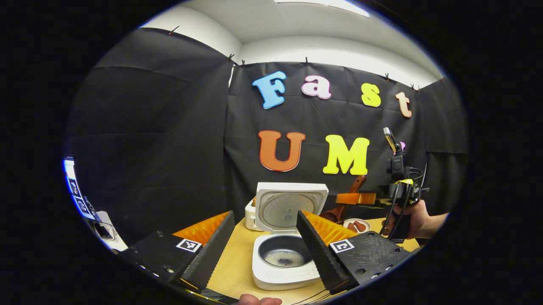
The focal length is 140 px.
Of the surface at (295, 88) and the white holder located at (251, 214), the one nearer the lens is the white holder located at (251, 214).
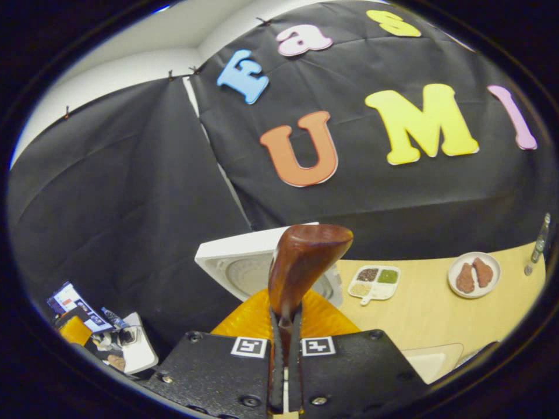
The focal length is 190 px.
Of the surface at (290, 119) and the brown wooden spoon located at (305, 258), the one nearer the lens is the brown wooden spoon located at (305, 258).
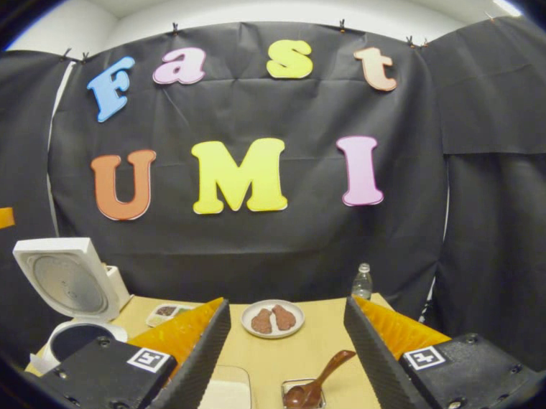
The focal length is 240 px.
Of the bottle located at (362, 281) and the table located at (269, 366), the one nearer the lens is the table.
